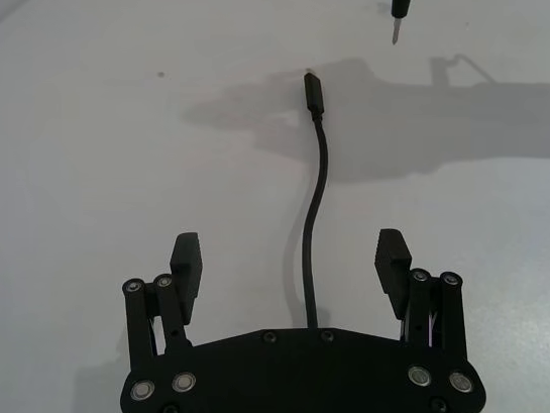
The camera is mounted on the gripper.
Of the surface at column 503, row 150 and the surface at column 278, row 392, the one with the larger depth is the surface at column 503, row 150.
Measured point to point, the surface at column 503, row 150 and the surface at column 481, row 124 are 25 mm apart.
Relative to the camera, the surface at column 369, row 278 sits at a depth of 228 mm.
